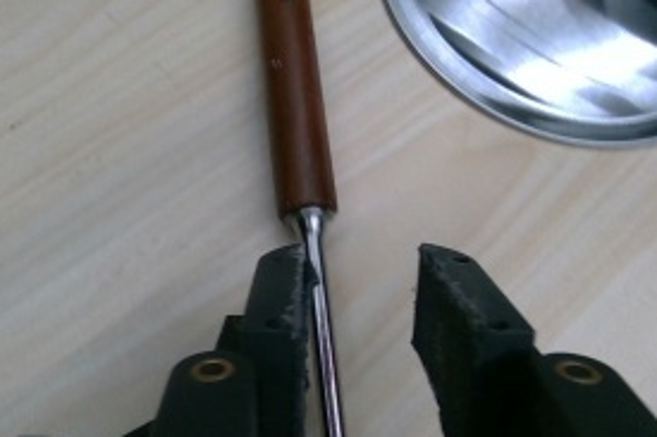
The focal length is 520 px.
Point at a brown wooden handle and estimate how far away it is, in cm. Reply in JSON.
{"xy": [297, 132], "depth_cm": 15.4}
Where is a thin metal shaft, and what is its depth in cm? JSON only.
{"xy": [309, 218], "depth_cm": 15.0}
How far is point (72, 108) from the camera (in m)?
0.163
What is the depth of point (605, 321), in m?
0.159
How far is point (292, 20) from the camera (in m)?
0.166
